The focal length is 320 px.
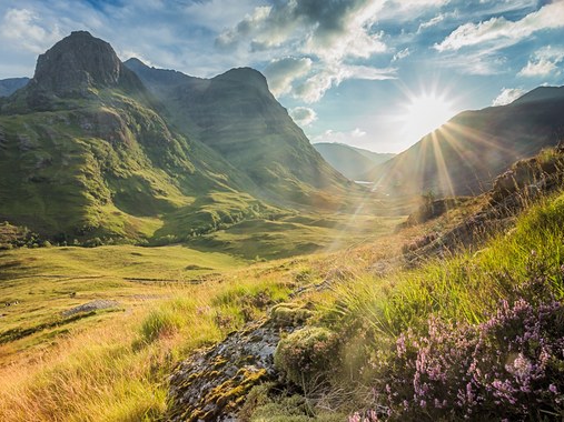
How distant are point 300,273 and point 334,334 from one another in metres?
12.1

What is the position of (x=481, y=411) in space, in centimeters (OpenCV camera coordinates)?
(132, 133, 211)

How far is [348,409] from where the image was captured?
9.63 ft

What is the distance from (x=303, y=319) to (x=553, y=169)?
1458 cm

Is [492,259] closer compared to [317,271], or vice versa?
[492,259]

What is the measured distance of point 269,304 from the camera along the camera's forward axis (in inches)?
341

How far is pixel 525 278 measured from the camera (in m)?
3.06

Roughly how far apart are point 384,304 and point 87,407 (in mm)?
4354

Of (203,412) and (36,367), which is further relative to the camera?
(36,367)

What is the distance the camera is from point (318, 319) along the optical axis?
15.1 ft

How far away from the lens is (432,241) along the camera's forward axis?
14513 millimetres

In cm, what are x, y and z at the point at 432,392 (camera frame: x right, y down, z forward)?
(110, 133, 233)

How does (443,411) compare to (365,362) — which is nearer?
(443,411)

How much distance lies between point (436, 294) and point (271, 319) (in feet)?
9.21

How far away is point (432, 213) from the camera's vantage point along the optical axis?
121 ft

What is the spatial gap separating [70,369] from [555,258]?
811cm

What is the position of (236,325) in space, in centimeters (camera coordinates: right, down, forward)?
(-94, 242, 680)

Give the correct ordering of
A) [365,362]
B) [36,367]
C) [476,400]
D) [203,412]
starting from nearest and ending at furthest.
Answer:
[476,400], [365,362], [203,412], [36,367]

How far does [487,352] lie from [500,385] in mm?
370

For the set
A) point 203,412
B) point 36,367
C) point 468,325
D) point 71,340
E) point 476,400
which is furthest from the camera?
point 71,340

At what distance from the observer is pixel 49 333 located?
119ft

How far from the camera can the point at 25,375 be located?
311 inches

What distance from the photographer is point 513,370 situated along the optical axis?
76.3 inches
